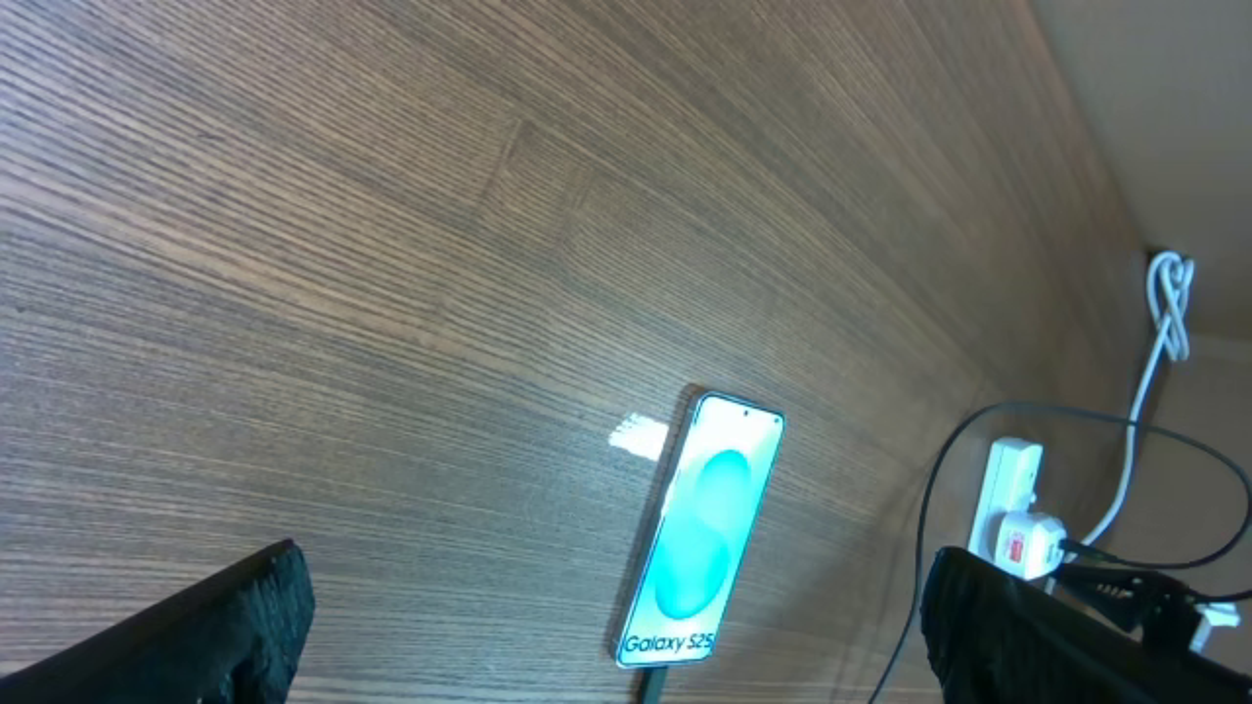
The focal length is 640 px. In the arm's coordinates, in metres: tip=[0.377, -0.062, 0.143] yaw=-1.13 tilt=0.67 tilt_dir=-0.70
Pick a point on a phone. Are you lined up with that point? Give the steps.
Phone: at (732, 433)
Spot straight below the gripper: (357, 376)
Offset right in the picture ≈ 0.180 m
Offset up in the picture ≈ -0.053 m
Picture right, in the arm's axes = (cos(yaw), sin(yaw)) = (cos(-1.13), sin(-1.13)) = (0.427, -0.904)
Picture up, in the arm's axes = (-sin(yaw), cos(yaw)) = (0.904, 0.427)
Move = offset right × picture right + offset up × picture up = 0.180 × (0.427, -0.904) + (-0.053) × (0.904, 0.427) = (0.029, -0.185) m
New position = tip + move = (0.377, -0.062) + (0.029, -0.185) = (0.406, -0.247) m
Length of the move = √(0.029² + (-0.185)²) = 0.187 m
Lined up (within 0.02 m)? 0.187 ≥ 0.02, so no
